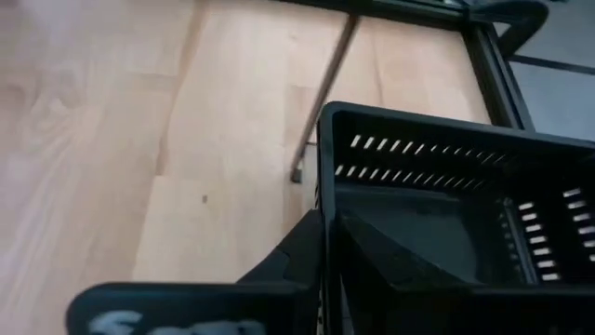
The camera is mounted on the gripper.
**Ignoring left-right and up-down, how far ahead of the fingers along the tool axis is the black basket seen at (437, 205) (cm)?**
It's 6.9 centimetres.

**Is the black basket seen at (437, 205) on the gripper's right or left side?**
Going by the photo, right.

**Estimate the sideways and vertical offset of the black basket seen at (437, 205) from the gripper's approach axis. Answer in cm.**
Move 7.5 centimetres to the right and 3.0 centimetres down.

